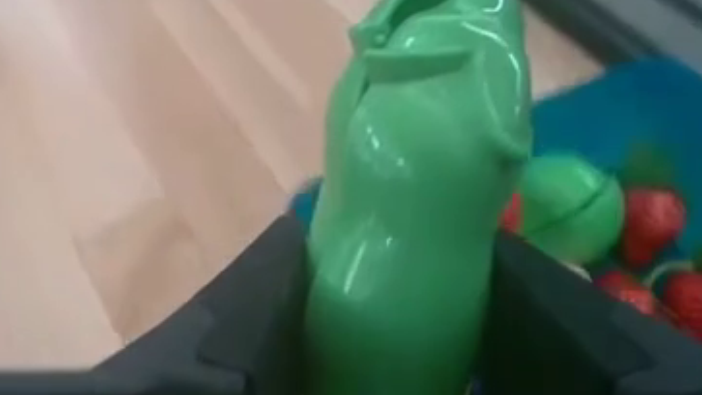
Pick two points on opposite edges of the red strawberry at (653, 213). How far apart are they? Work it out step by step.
Real size: about 3.1 cm
Edge pixels: (653, 188), (653, 260)
Size in the image = 260 - 188 = 72 px
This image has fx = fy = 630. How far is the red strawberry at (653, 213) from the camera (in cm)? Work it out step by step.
Distance from the camera = focal length * real size / size in the image = 630 * 3.1 / 72 = 27.1 cm
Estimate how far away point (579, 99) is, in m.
0.266
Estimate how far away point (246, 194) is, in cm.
30.6
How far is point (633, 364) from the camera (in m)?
0.060
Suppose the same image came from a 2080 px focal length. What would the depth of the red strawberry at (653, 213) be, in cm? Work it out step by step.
Distance from the camera = focal length * real size / size in the image = 2080 * 3.1 / 72 = 89.6 cm
